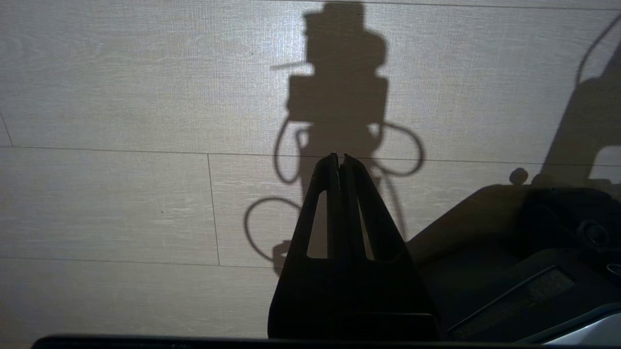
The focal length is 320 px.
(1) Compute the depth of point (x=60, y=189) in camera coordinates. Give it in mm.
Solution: 479 mm
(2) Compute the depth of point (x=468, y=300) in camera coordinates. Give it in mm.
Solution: 325 mm
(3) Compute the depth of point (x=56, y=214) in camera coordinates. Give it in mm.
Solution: 495 mm
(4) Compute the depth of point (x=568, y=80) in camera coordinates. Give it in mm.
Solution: 402 mm
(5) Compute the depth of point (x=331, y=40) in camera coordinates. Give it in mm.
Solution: 391 mm
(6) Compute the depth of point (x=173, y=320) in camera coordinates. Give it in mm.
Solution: 572 mm
